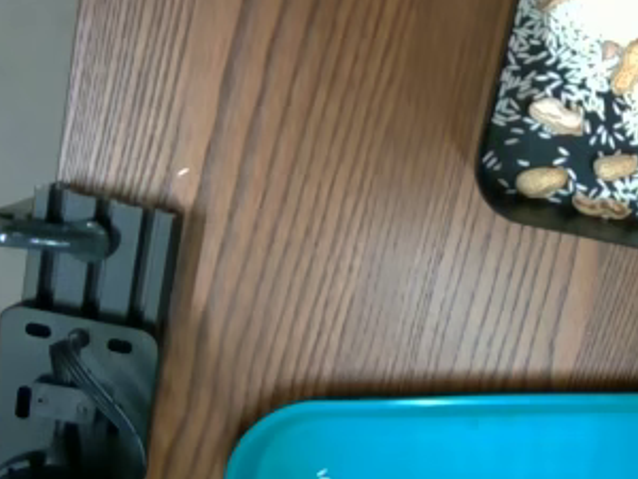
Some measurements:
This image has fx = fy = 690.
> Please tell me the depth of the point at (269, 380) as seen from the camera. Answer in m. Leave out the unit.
0.353
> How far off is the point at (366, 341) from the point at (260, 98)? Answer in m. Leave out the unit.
0.126
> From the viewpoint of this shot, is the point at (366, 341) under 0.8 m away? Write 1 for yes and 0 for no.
1
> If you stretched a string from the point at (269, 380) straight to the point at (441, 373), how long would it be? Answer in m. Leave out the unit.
0.087
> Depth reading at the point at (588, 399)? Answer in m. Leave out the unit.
0.337
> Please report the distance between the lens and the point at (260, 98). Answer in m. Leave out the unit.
0.332
